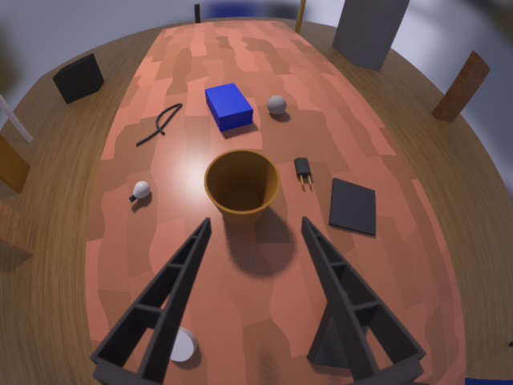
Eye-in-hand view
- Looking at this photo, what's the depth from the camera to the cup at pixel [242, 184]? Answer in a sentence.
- In this image, the depth of the cup at pixel [242, 184] is roughly 11.5 inches.
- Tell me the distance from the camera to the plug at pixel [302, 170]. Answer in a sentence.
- In camera coordinates, the plug at pixel [302, 170] has a depth of 12.1 inches.
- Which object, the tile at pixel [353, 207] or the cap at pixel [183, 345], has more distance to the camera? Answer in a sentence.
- Comparing how far the tile at pixel [353, 207] and the cap at pixel [183, 345] are from the camera, the farther is the tile.
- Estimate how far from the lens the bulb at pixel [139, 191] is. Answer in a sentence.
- The picture puts the bulb at pixel [139, 191] at a depth of 10.4 inches.
